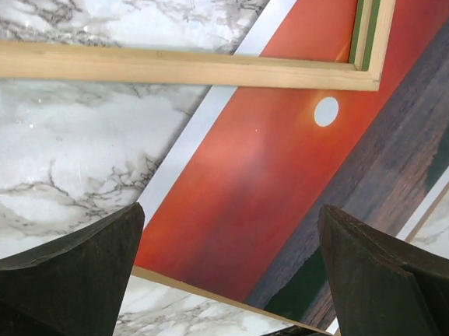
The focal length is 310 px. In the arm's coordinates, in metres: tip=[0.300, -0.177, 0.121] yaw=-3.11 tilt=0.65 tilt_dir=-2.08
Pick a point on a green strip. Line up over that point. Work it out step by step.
Green strip: at (354, 38)
Where the gripper would land: (188, 159)
Offset right in the picture ≈ 0.140 m
Offset up in the picture ≈ 0.092 m
Picture right, in the arm's axes = (cos(yaw), sin(yaw)) = (cos(-3.11), sin(-3.11)) = (-1.000, -0.032)
Picture up, in the arm's axes = (-sin(yaw), cos(yaw)) = (0.032, -1.000)
Move = offset right * picture right + offset up * picture up = 0.140 * (-1.000, -0.032) + 0.092 * (0.032, -1.000) = (-0.137, -0.096) m
New position = tip + move = (0.300, -0.177) + (-0.137, -0.096) = (0.163, -0.273) m
Length of the move = sqrt((-0.137)^2 + (-0.096)^2) = 0.167 m
Lined up before the move (within 0.02 m)? 0.167 >= 0.02, so no
